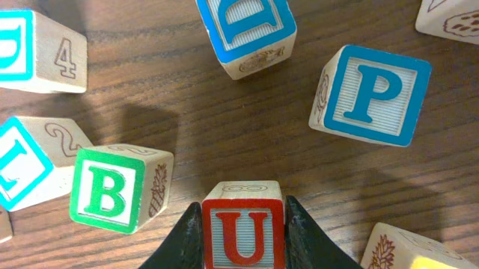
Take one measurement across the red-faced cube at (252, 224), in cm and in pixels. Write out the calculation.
True size ≈ 2.8 cm
Edges: (204, 225), (283, 224)
Size in the image = √((283 − 204)² + (225 − 224)²) = 79 px
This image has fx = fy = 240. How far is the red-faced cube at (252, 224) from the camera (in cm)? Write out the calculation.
Depth = focal length × true size ÷ size in the image = 240 × 2.8 ÷ 79 = 8.5 cm
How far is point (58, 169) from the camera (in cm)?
10.0
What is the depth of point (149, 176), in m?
0.098
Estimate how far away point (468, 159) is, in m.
0.106
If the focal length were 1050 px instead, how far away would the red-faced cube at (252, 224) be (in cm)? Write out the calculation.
Depth = focal length × true size ÷ size in the image = 1050 × 2.8 ÷ 79 = 37.2 cm
